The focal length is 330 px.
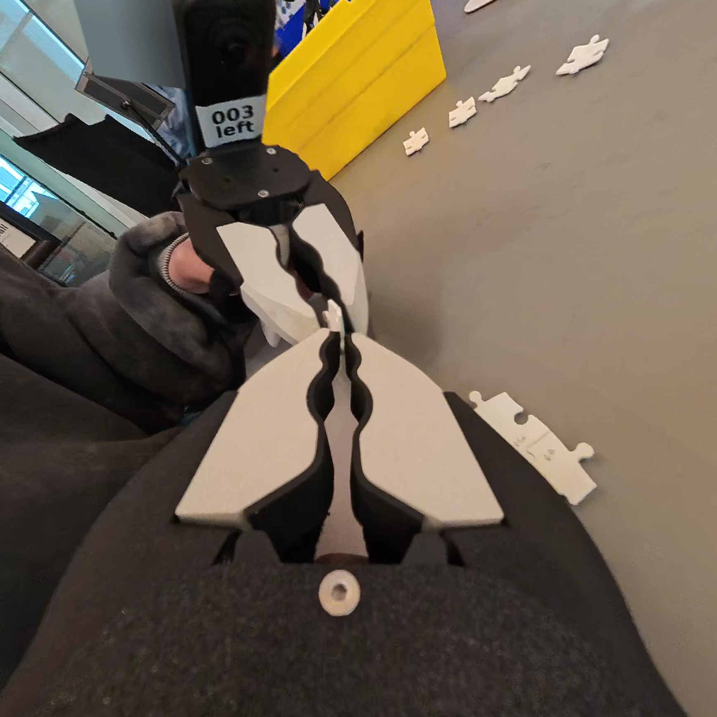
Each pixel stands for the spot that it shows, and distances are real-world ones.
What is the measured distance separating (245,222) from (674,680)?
24.4 centimetres

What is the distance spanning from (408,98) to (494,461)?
1.488 ft

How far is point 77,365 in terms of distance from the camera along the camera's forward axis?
0.29m

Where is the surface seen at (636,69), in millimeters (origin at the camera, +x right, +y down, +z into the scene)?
(182, -190, 231)

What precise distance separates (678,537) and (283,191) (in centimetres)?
22.9

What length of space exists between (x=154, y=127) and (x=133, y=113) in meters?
0.11

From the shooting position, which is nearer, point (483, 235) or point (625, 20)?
point (483, 235)

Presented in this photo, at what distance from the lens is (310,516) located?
0.233 feet

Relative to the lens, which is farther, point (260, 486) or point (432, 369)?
point (432, 369)

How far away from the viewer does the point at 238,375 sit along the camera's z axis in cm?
33.9

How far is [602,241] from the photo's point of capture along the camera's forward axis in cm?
17.9

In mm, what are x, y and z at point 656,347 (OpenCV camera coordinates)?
(120, -4, 141)

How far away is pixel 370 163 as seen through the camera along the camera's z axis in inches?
15.28

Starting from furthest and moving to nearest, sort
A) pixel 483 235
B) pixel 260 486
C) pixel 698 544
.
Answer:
pixel 483 235 > pixel 698 544 > pixel 260 486

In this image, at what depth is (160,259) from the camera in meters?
0.27

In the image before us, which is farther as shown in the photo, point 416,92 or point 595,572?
point 416,92

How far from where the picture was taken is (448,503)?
0.07 metres

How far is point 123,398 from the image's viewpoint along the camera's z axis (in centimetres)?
32.1

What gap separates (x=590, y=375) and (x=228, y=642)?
16.0 centimetres

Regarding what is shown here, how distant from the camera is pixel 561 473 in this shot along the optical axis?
5.20 inches

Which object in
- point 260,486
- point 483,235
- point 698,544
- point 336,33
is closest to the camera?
point 260,486

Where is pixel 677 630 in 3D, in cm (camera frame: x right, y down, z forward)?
(9.2, 7.9, 10.0)

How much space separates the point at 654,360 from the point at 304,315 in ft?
0.49
